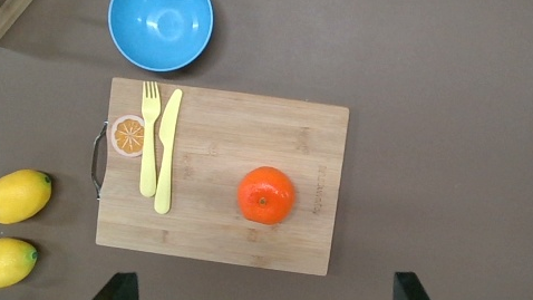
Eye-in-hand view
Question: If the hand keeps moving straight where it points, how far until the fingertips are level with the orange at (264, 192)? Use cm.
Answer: 37.7

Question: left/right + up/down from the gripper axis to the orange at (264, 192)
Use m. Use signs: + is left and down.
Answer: 0.028, 0.064

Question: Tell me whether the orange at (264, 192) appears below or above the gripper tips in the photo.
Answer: above

